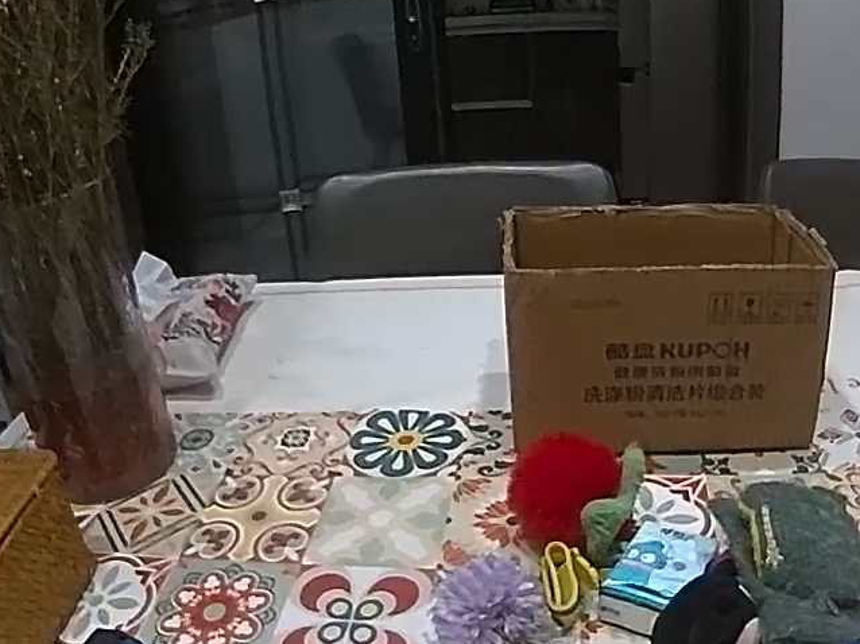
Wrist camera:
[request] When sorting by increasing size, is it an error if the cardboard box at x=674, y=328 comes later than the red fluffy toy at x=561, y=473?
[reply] no
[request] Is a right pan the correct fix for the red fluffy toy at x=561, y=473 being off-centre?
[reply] yes
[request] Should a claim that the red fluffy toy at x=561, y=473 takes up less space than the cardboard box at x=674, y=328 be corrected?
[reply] no
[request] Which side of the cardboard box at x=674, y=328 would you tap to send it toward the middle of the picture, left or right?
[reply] right
